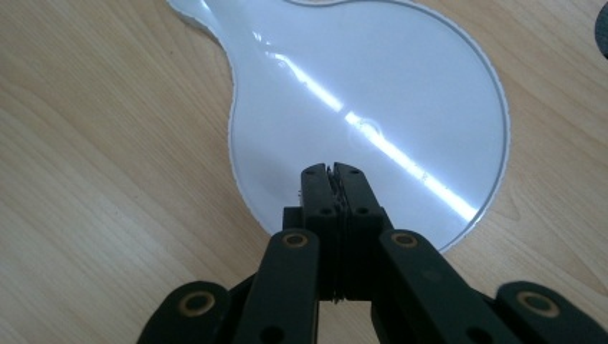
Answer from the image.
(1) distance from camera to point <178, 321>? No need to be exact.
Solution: 50 mm.
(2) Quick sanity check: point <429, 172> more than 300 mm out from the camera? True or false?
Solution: False.
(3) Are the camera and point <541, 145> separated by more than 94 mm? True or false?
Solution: True.
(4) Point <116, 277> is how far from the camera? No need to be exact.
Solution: 216 mm.
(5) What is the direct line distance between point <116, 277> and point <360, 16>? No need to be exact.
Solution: 238 mm.
